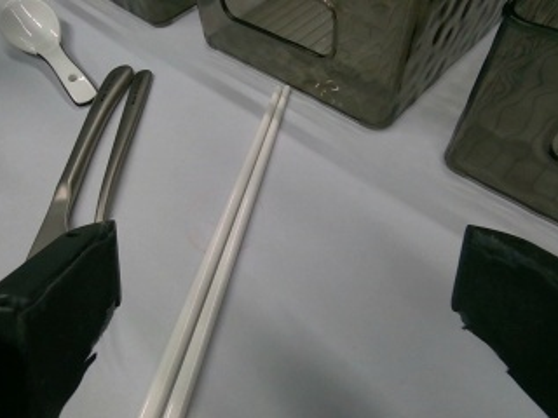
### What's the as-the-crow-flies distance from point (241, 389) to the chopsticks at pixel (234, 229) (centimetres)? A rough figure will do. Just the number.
7

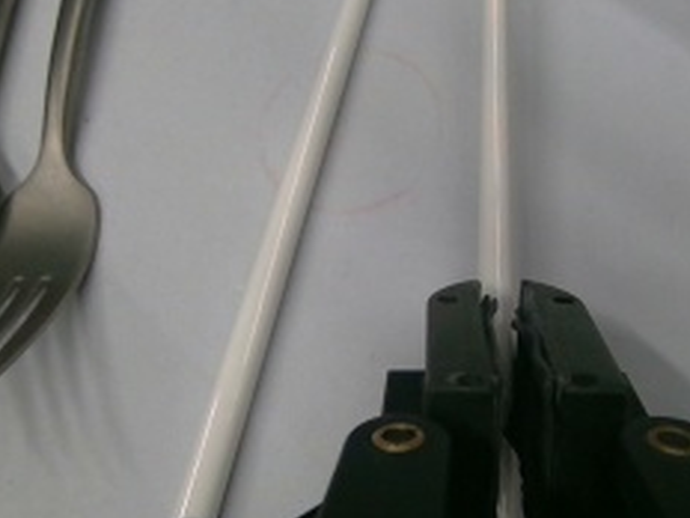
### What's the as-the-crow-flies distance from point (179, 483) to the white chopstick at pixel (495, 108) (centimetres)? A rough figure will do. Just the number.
9

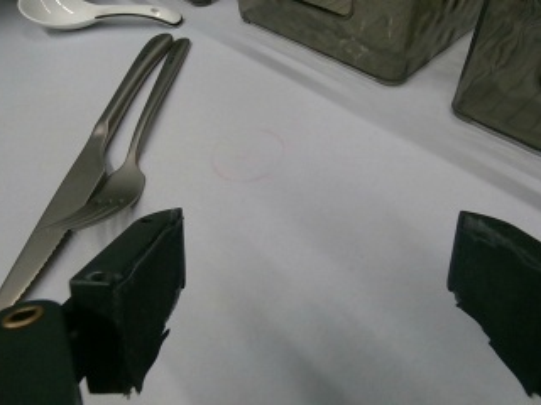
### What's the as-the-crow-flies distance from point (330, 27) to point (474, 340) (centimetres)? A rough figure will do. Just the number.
19

